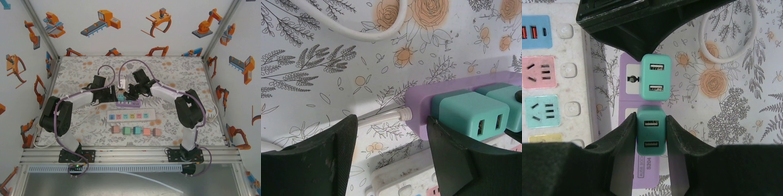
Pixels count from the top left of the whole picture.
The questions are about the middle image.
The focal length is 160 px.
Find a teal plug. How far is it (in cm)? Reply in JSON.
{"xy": [473, 114], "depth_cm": 10.7}
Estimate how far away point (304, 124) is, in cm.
14.4
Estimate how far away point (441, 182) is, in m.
0.10
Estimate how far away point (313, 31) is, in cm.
12.5
